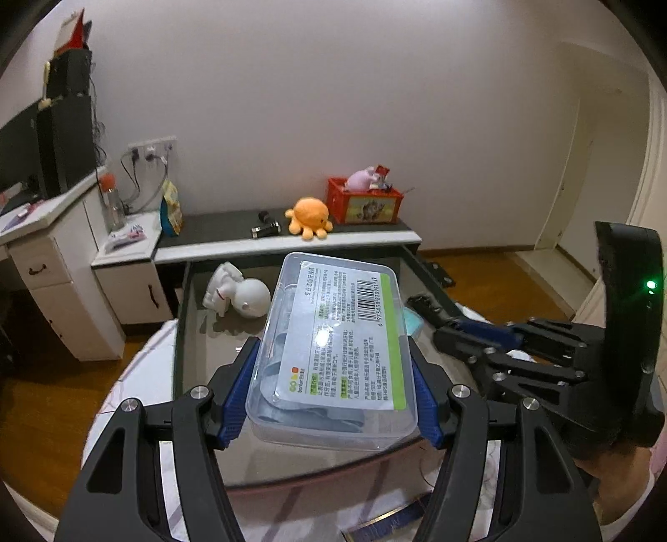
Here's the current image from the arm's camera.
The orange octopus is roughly 18 centimeters across.
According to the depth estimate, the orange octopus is 102 centimeters from the camera.
